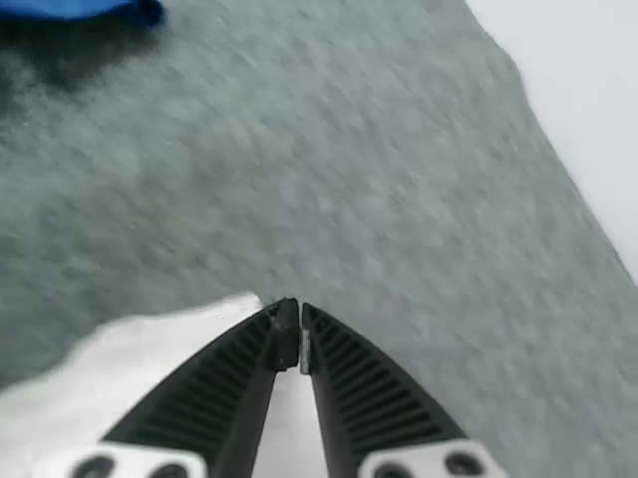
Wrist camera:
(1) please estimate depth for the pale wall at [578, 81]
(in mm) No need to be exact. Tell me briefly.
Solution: Depth: 289 mm.
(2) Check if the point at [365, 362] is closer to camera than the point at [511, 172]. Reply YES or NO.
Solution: YES
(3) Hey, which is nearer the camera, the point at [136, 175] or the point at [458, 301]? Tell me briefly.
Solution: The point at [136, 175] is closer.
